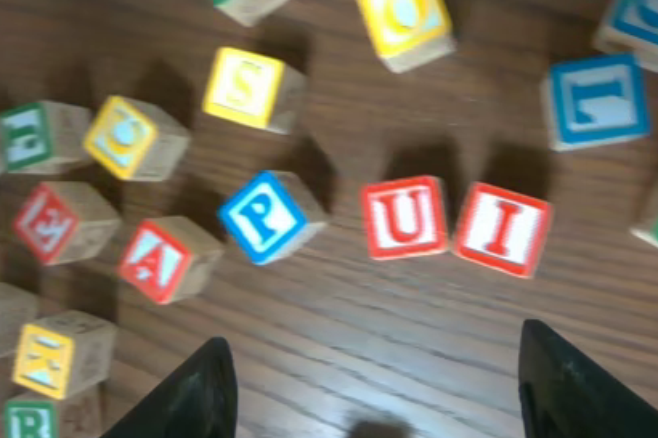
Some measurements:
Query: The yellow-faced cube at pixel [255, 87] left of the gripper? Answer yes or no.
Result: Yes
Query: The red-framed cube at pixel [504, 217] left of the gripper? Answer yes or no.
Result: No
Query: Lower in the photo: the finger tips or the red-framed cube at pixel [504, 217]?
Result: The finger tips
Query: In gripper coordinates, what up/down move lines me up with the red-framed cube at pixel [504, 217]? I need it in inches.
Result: 0.9 down
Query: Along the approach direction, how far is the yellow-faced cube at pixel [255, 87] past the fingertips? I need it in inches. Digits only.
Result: 5.8
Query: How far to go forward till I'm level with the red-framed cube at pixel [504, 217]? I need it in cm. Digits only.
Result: 10.2
